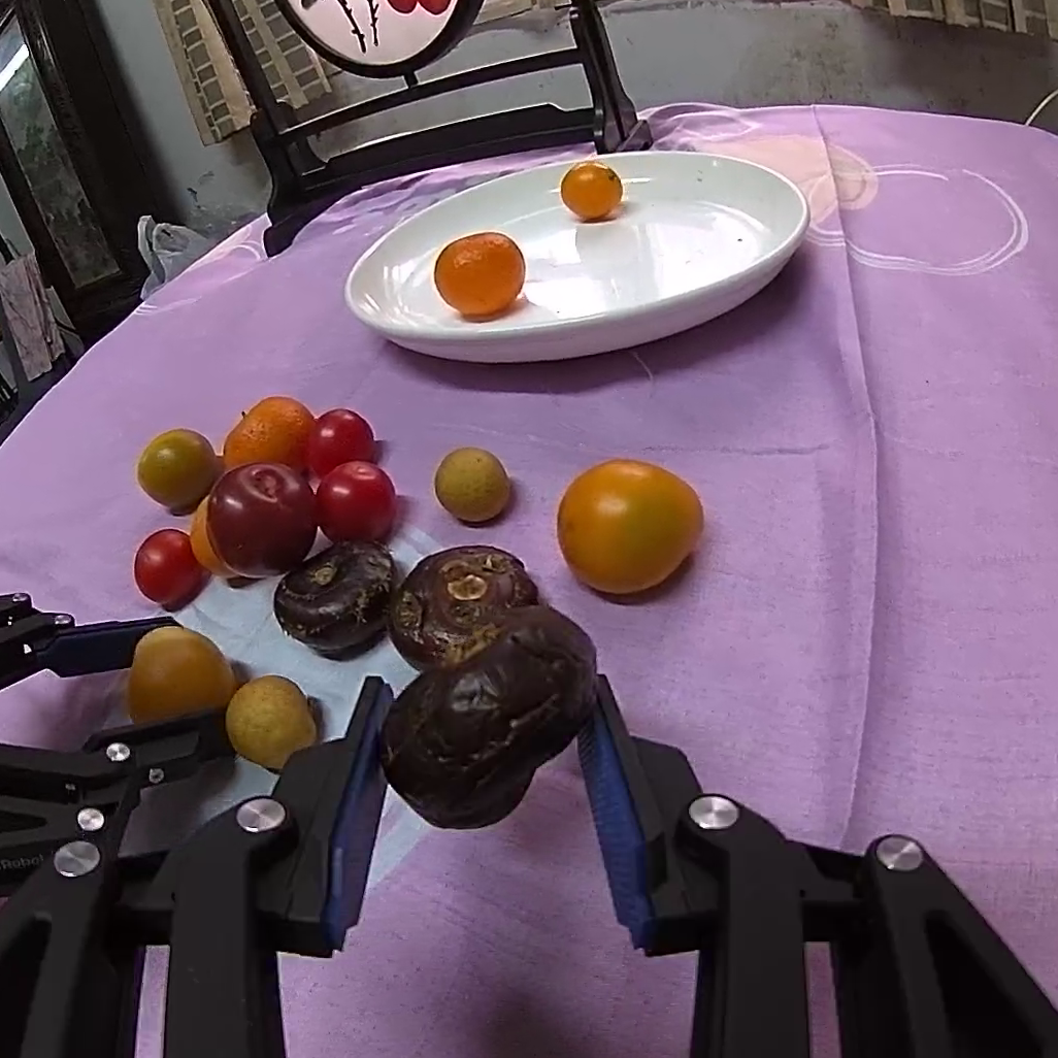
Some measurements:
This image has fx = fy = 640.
Q1. Sweeping the orange tomato at pixel [627, 527] closer to the dark wooden chair at pixel [416, 68]: fingers go on which side of the orange tomato at pixel [627, 527], left or right, in the camera view?
a. right
b. left
A1. a. right

Q2. Putting the orange tomato at pixel [627, 527] into the spot the dark wooden chair at pixel [416, 68] currently occupies means moving it which way in the image, right or left?
a. right
b. left
A2. b. left

Q3. If the camera fired its flash, would the dark brown mangosteen at pixel [488, 728] catch less of that light than the dark wooden chair at pixel [416, 68]?
a. yes
b. no
A3. b. no

Q4. With scissors working up from the picture's bottom, which of the orange tomato at pixel [627, 527] or the dark wooden chair at pixel [416, 68] do they reach first?
a. the orange tomato
b. the dark wooden chair
A4. a. the orange tomato

Q5. If the purple cloth at pixel [962, 584] slid sideways at a constant speed, which way, right or left, would get it out of the photo later?
a. right
b. left
A5. b. left

